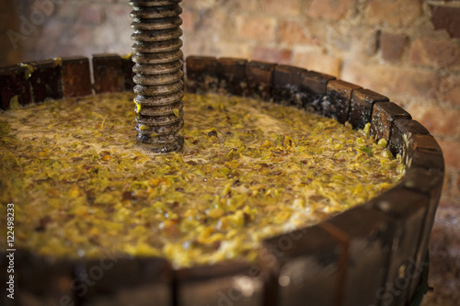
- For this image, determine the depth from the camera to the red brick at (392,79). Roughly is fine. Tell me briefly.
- Roughly 1.6m.
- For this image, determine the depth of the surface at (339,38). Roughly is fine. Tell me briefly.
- Roughly 1.6m.
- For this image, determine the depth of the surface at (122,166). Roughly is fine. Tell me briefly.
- Roughly 1.1m.
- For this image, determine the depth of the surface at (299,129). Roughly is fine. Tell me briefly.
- Roughly 1.2m.
